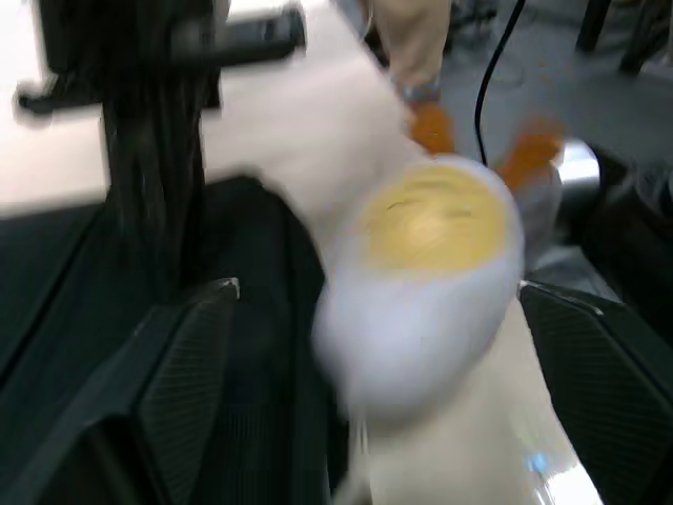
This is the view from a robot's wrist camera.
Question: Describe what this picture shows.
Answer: A blurry white rounded object with a yellow patch is seen near dark gripper fingers, with a pale surface, black fabric-like material, orange shoes and a grey floor around it.

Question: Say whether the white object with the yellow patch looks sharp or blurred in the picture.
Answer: It looks blurred.

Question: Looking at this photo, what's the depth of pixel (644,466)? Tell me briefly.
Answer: Around 0.062 m.

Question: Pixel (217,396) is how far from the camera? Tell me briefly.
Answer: It's 0.084 m away.

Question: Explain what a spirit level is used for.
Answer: A spirit level is used to check whether a surface is perfectly horizontal or vertical.

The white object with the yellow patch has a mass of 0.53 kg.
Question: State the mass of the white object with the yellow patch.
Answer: Its mass is 0.53 kg.

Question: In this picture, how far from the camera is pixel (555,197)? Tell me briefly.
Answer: Maybe 0.341 m.

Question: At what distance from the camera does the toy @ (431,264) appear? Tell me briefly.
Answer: Its depth is about 0.119 m.

